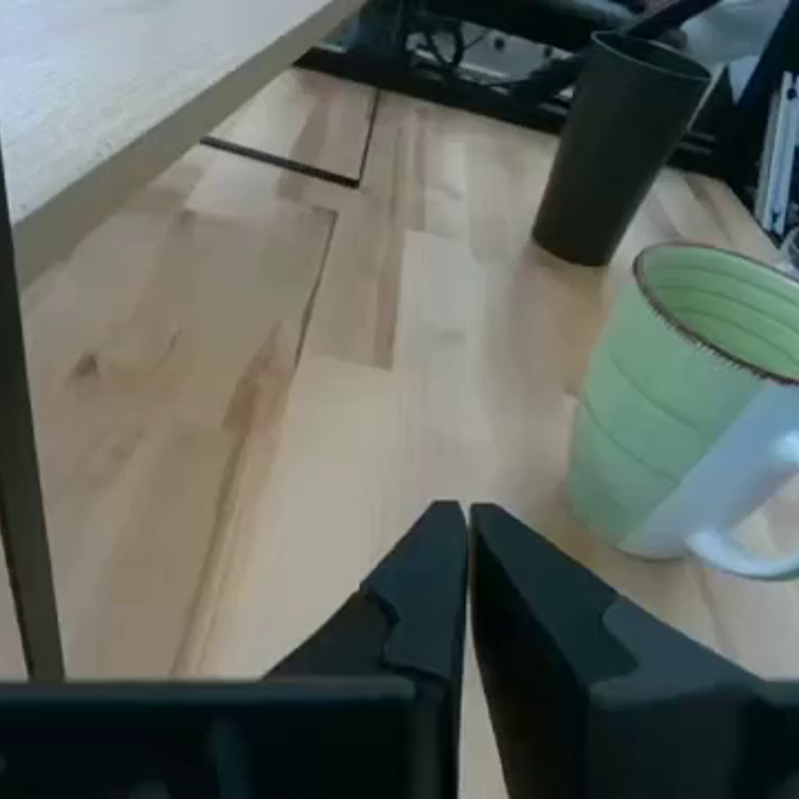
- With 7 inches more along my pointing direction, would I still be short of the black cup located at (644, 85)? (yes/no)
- yes
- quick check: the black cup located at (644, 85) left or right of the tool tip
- right
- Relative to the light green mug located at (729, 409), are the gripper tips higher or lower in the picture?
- lower
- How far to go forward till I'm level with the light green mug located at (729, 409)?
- 11.6 centimeters
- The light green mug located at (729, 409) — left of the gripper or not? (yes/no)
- no
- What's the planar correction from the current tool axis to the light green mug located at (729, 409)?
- right 9.3 centimeters; down 2.3 centimeters
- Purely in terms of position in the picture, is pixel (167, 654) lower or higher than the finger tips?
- lower
